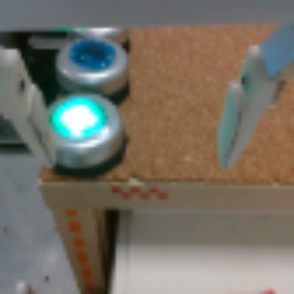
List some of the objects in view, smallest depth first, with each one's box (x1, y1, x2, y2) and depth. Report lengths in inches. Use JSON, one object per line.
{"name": "round silver push light", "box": [49, 94, 126, 168], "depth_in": 11.5}
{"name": "round silver push light", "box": [56, 38, 130, 94], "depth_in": 13.3}
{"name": "round silver push light", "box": [70, 28, 130, 46], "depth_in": 15.6}

